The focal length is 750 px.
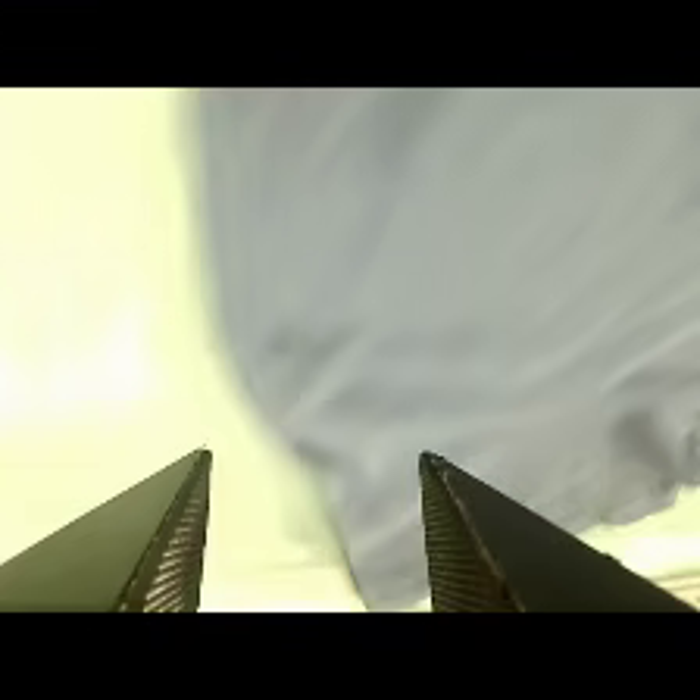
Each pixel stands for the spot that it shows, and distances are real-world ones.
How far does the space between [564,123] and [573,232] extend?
4.5 cm

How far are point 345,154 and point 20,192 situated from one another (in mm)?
87

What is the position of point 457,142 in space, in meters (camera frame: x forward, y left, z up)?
(0.221, -0.039, 0.065)

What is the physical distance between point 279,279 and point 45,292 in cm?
6.9

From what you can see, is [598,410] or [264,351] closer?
[264,351]

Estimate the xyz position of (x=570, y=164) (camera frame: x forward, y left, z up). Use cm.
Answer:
(23.9, -7.8, 6.3)

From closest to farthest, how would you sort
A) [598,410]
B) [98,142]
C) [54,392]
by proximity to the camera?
[98,142] < [54,392] < [598,410]

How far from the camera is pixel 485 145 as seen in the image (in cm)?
22.5

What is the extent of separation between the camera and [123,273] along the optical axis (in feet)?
0.708

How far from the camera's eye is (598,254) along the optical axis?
271 mm

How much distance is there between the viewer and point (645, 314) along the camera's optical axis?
304mm

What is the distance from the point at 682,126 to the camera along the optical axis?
0.242m

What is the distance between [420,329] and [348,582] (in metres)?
0.173

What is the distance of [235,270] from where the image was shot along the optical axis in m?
0.228

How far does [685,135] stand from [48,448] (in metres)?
0.236

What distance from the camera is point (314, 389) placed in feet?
0.902

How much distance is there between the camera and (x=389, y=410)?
297mm

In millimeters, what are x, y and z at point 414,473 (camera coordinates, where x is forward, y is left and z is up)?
(331, -39, -49)

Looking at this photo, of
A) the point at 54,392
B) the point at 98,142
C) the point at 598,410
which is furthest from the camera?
the point at 598,410

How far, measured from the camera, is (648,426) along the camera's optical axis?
366mm

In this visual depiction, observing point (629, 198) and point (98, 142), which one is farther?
point (629, 198)

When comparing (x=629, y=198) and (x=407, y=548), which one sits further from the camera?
(x=407, y=548)

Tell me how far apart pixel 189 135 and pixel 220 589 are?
230mm
